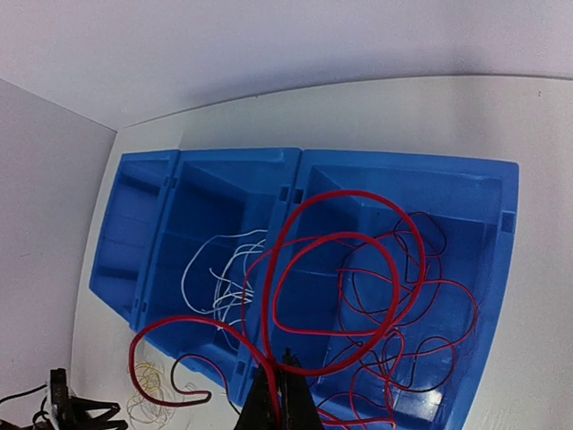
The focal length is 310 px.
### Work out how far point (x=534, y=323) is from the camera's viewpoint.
Approx. 7.5 inches.

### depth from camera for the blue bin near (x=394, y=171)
Approx. 7.4 inches.

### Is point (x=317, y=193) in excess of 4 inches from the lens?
Yep.

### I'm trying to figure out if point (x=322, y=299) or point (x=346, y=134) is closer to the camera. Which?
Point (x=322, y=299).

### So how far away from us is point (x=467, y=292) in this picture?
Approx. 9.1 inches.

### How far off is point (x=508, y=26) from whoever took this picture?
Approx. 7.3 inches.

